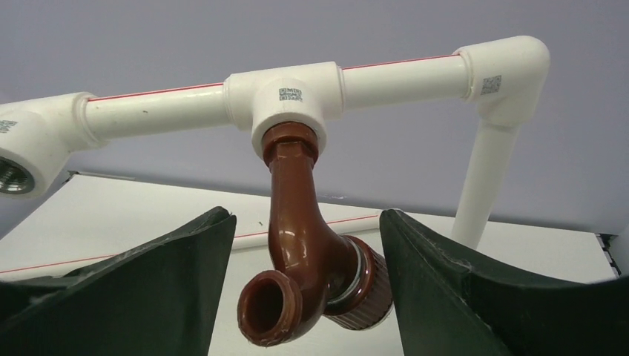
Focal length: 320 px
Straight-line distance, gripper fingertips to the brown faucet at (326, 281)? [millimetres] 43 millimetres away.
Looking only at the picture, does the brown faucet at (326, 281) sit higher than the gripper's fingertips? No.
